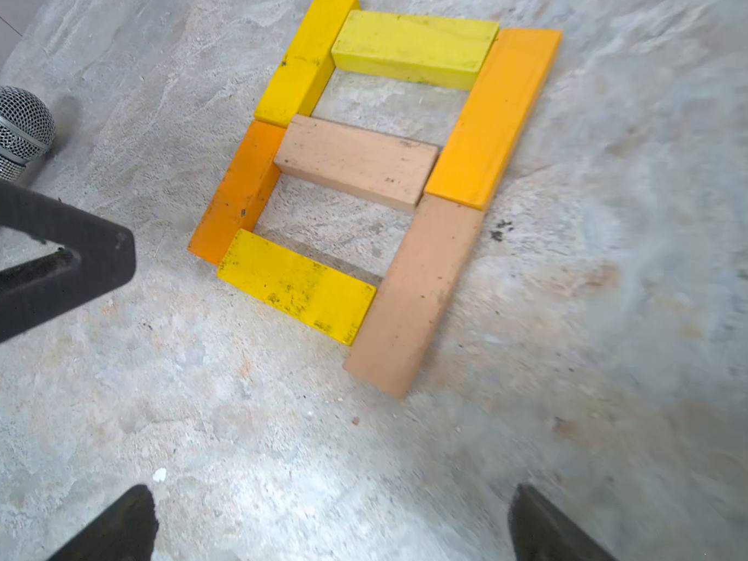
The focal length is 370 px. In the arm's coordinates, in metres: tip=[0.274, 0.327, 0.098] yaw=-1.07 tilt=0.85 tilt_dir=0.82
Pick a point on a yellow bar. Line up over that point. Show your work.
Yellow bar: at (307, 66)
Where the gripper would land: (389, 469)
Gap right in the image ~ -0.038 m
Gap up in the image ~ 0.220 m
Image right, in the arm's axes = (cos(yaw), sin(yaw)) = (cos(-1.07), sin(-1.07)) = (0.480, -0.877)
Image up, in the arm's axes = (-sin(yaw), cos(yaw)) = (0.877, 0.480)
Move = gap right * image right + gap up * image up = -0.038 * (0.480, -0.877) + 0.220 * (0.877, 0.480) = (0.175, 0.139) m
New position = tip + move = (0.274, 0.327) + (0.175, 0.139) = (0.449, 0.466) m
Length of the move = sqrt(0.175**2 + 0.139**2) = 0.223 m
Lined up before moving (within 0.02 m)? 0.223 >= 0.02, so no
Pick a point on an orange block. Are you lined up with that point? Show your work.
Orange block: at (245, 188)
Where the gripper would land: (389, 469)
Gap right in the image ~ -0.079 m
Gap up in the image ~ 0.147 m
Image right, in the arm's axes = (cos(yaw), sin(yaw)) = (cos(-1.07), sin(-1.07)) = (0.480, -0.877)
Image up, in the arm's axes = (-sin(yaw), cos(yaw)) = (0.877, 0.480)
Move = gap right * image right + gap up * image up = -0.079 * (0.480, -0.877) + 0.147 * (0.877, 0.480) = (0.091, 0.140) m
New position = tip + move = (0.274, 0.327) + (0.091, 0.140) = (0.365, 0.467) m
Length of the move = sqrt(0.091**2 + 0.140**2) = 0.167 m
Lined up (within 0.02 m)? 0.167 >= 0.02, so no
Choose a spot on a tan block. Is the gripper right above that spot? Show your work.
Tan block: at (376, 166)
Where the gripper would land: (389, 469)
Gap right in the image ~ 0.003 m
Gap up in the image ~ 0.142 m
Image right, in the arm's axes = (cos(yaw), sin(yaw)) = (cos(-1.07), sin(-1.07)) = (0.480, -0.877)
Image up, in the arm's axes = (-sin(yaw), cos(yaw)) = (0.877, 0.480)
Move = gap right * image right + gap up * image up = 0.003 * (0.480, -0.877) + 0.142 * (0.877, 0.480) = (0.126, 0.066) m
New position = tip + move = (0.274, 0.327) + (0.126, 0.066) = (0.400, 0.393) m
Length of the move = sqrt(0.126**2 + 0.066**2) = 0.142 m
Lined up (within 0.02 m)? 0.142 >= 0.02, so no
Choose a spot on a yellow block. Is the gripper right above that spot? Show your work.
Yellow block: at (300, 287)
Where the gripper would land: (389, 469)
Gap right in the image ~ -0.041 m
Gap up in the image ~ 0.083 m
Image right, in the arm's axes = (cos(yaw), sin(yaw)) = (cos(-1.07), sin(-1.07)) = (0.480, -0.877)
Image up, in the arm's axes = (-sin(yaw), cos(yaw)) = (0.877, 0.480)
Move = gap right * image right + gap up * image up = -0.041 * (0.480, -0.877) + 0.083 * (0.877, 0.480) = (0.053, 0.076) m
New position = tip + move = (0.274, 0.327) + (0.053, 0.076) = (0.327, 0.403) m
Length of the move = sqrt(0.053**2 + 0.076**2) = 0.093 m
Lined up (within 0.02 m)? 0.093 >= 0.02, so no
